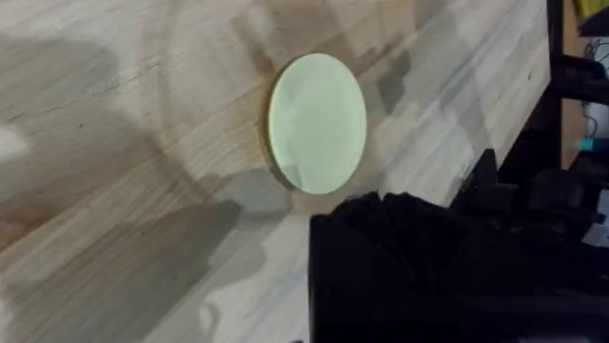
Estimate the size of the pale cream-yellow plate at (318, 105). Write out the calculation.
True size ≈ 11.4 cm
Edges: (317, 53), (317, 193)
Size in pixels = 193 − 53 = 140 px
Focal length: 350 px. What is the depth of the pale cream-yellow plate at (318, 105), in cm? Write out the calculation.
Depth = focal length × true size / size in pixels = 350 × 11.4 / 140 = 28.5 cm
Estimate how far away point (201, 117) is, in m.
0.223
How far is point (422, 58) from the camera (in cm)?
40.3
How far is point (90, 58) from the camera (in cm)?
17.9
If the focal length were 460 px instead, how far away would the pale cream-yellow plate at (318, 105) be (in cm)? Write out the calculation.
Depth = focal length × true size / size in pixels = 460 × 11.4 / 140 = 37.5 cm
